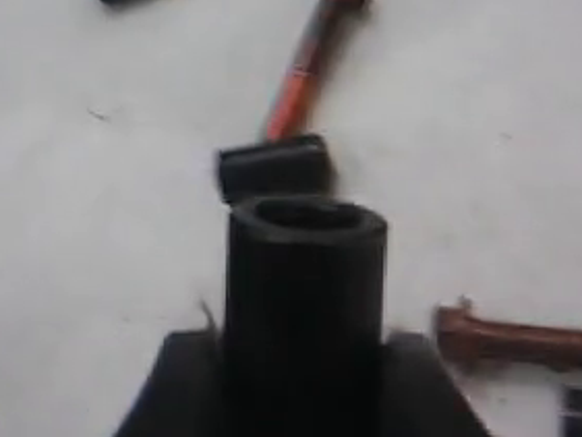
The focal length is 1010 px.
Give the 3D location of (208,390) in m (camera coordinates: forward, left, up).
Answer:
(0.100, 0.008, -0.017)

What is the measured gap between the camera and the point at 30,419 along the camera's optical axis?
0.963 ft

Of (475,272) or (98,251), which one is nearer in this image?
(475,272)

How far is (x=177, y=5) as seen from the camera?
36.2cm

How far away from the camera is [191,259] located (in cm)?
30.6

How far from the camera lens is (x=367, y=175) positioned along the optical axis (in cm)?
30.5

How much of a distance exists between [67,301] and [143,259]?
26 mm

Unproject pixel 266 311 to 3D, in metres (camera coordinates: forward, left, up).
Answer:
(0.103, 0.002, -0.009)

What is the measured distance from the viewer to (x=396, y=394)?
101mm

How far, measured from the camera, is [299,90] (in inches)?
12.59

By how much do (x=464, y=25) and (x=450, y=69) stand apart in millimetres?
18

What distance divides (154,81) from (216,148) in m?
0.040

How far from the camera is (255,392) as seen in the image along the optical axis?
0.105 meters

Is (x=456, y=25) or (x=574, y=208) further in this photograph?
(x=456, y=25)

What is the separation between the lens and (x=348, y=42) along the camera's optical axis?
333 mm

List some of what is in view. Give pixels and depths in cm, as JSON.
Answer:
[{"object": "sleeve", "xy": [305, 305], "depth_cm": 10.1}]

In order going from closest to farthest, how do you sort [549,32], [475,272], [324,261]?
[324,261], [475,272], [549,32]

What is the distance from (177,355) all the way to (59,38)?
0.281 metres
